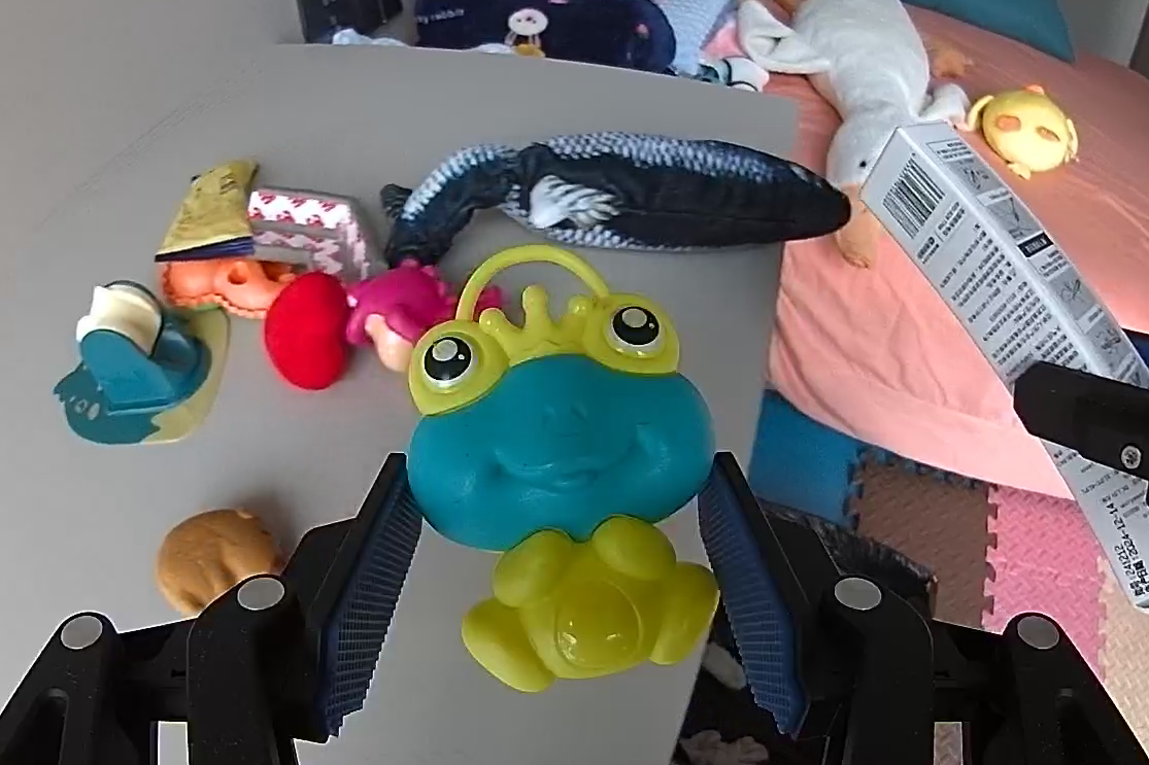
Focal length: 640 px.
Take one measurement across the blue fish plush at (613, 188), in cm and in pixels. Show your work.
Physical span ≈ 5.1 cm
Edges: (611, 133), (616, 248)
Span in pixels = √((616 − 611)² + (248 − 133)²) = 115 px
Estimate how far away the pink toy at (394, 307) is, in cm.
25.5
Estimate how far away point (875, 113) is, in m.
0.810
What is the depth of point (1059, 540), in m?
0.890
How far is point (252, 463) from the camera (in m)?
0.231
